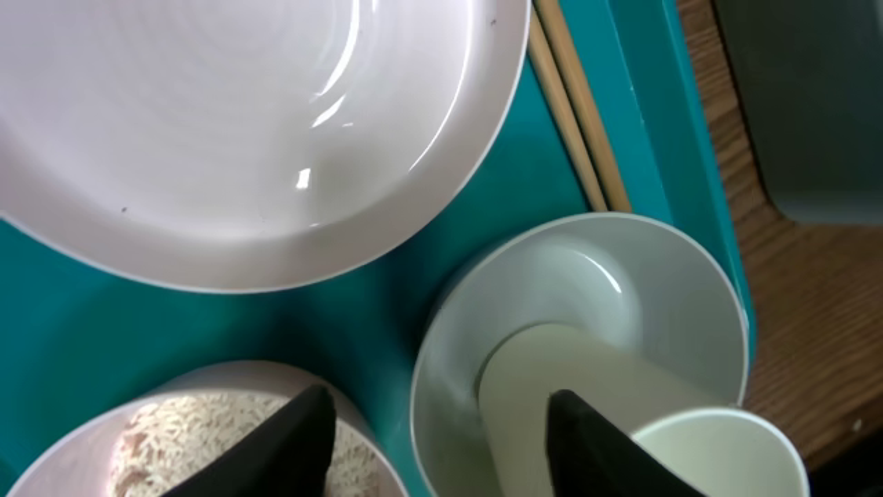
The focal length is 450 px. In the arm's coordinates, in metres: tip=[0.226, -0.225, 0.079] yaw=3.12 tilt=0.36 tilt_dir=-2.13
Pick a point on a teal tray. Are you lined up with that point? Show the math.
Teal tray: pixel (102, 333)
Going straight down, the gripper lands at: (415, 347)
Offset right in the image ≈ -0.106 m
Offset up in the image ≈ -0.007 m (as if seen from straight overhead; perspective puts the point's pixel above the landing spot)
Image right, in the arm's axes = (cos(yaw), sin(yaw)) = (cos(3.12), sin(3.12)) = (-1.000, 0.022)
Image up, in the arm's axes = (-sin(yaw), cos(yaw)) = (-0.022, -1.000)
Move = offset right * image right + offset up * image up = -0.106 * (-1.000, 0.022) + (-0.007) * (-0.022, -1.000) = (0.106, 0.005) m
Goal = tip + move = (0.226, -0.225) + (0.106, 0.005) = (0.332, -0.220) m
Distance to move = sqrt(0.106^2 + 0.005^2) = 0.106 m
Lined up (within 0.02 m)? 0.106 >= 0.02, so no
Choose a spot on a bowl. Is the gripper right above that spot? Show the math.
Bowl: pixel (602, 274)
Going straight down, the gripper lands at: (415, 347)
Offset right in the image ≈ 0.083 m
Offset up in the image ≈ 0.011 m
Image right, in the arm's axes = (cos(yaw), sin(yaw)) = (cos(3.12), sin(3.12)) = (-1.000, 0.022)
Image up, in the arm's axes = (-sin(yaw), cos(yaw)) = (-0.022, -1.000)
Move = offset right * image right + offset up * image up = 0.083 * (-1.000, 0.022) + 0.011 * (-0.022, -1.000) = (-0.083, -0.009) m
Goal = tip + move = (0.226, -0.225) + (-0.083, -0.009) = (0.143, -0.234) m
Distance to move = sqrt((-0.083)^2 + (-0.009)^2) = 0.083 m
Lined up (within 0.02 m)? 0.083 >= 0.02, so no
